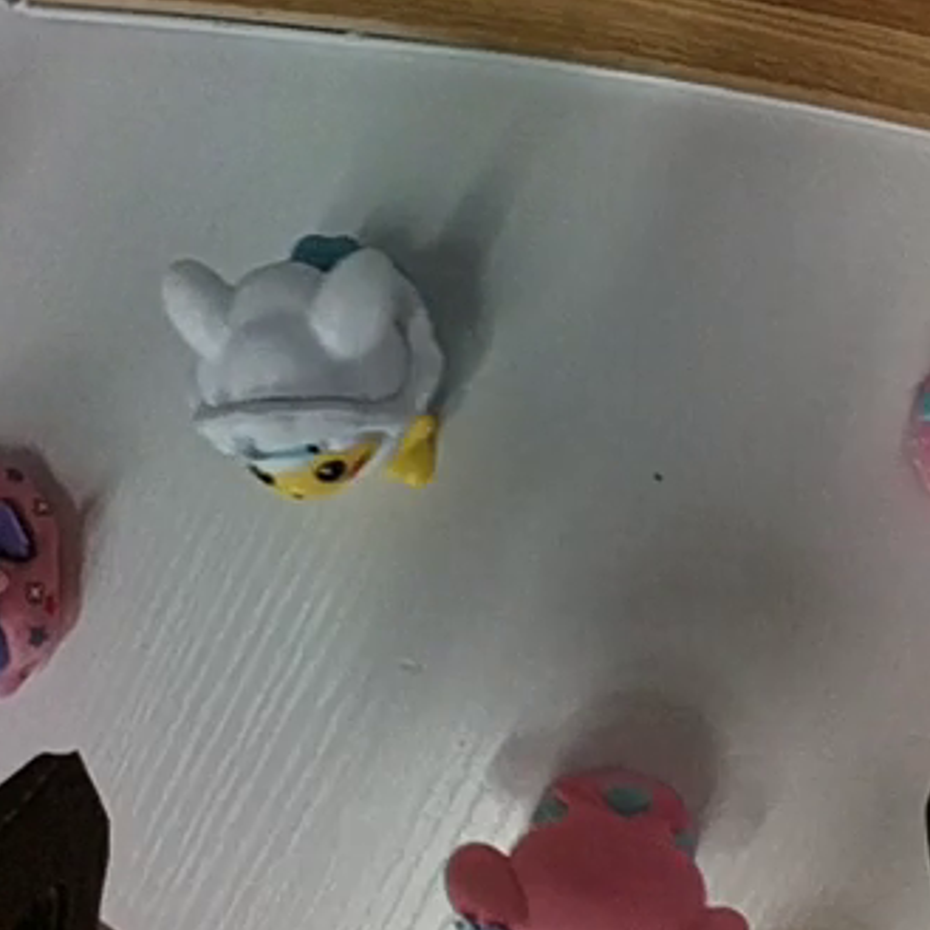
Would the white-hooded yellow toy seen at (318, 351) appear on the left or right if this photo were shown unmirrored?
left
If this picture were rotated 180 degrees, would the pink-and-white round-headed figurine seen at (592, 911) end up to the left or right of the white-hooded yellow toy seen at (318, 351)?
left
